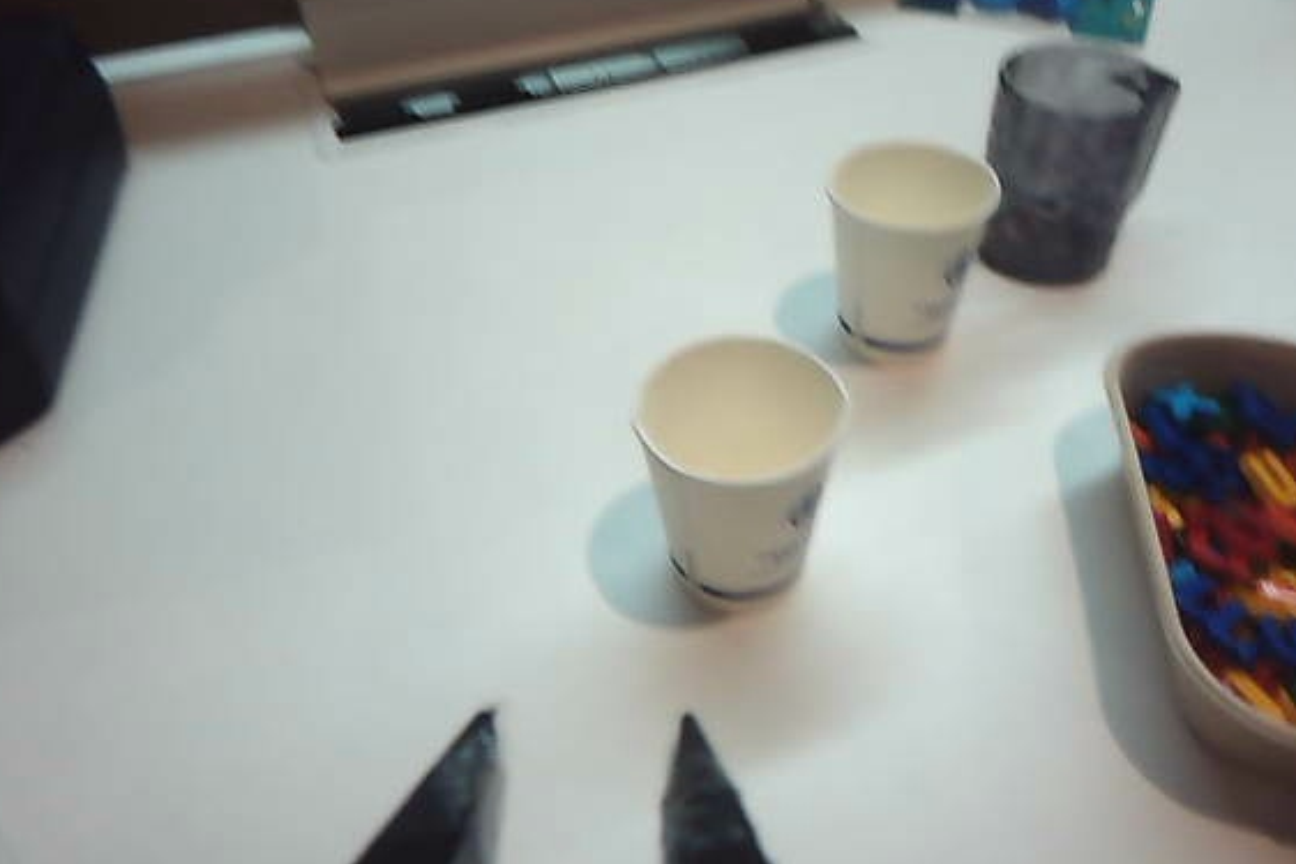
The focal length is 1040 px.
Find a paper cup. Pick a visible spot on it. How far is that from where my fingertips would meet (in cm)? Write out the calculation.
Where the fingertips would meet: at (583, 756), depth ~ 9.5 cm
Paper cup: at (741, 415), depth ~ 40.4 cm
Forward = object depth - fingertip depth = 40.4 - 9.5 = 30.9 cm
Right of the fingertips ~ 3.1 cm
Down from the fingertips ~ -0.7 cm
Distance = sqrt(forward**2 + right**2 + down**2) = sqrt(30.9**2 + 3.1**2 + (-0.7)**2) = 31.1 cm
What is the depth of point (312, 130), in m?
0.673
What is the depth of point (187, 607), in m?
0.406
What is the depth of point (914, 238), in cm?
44.0
